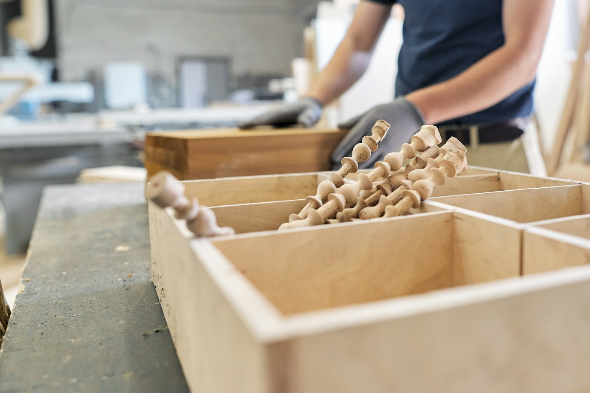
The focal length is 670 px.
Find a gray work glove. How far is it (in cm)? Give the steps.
Location: (393, 138)
Edge pixels: (329, 157), (418, 110)
Size in the image = √((418 − 329)² + (157 − 110)²) = 101 px
Physical size ≈ 19.0 cm
Depth = focal length × physical size ÷ size in the image = 670 × 19.0 ÷ 101 = 126.0 cm
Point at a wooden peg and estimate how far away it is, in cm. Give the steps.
Location: (183, 205)
Edge pixels: (151, 180), (232, 234)
Size in the image = √((232 − 151)² + (234 − 180)²) = 97 px
Physical size ≈ 9.4 cm
Depth = focal length × physical size ÷ size in the image = 670 × 9.4 ÷ 97 = 64.9 cm
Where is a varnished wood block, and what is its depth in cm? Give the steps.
Location: (239, 151)
Edge pixels: (145, 156), (334, 147)
Size in the image = √((334 − 145)² + (156 − 147)²) = 189 px
Physical size ≈ 36.2 cm
Depth = focal length × physical size ÷ size in the image = 670 × 36.2 ÷ 189 = 128.3 cm
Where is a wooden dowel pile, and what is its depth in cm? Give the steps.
Location: (383, 180)
Edge pixels: (279, 228), (462, 144)
Size in the image = √((462 − 279)² + (228 − 144)²) = 201 px
Physical size ≈ 25.9 cm
Depth = focal length × physical size ÷ size in the image = 670 × 25.9 ÷ 201 = 86.3 cm
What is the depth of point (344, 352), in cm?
48.8
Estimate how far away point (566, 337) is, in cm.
54.1
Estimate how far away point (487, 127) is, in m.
1.569
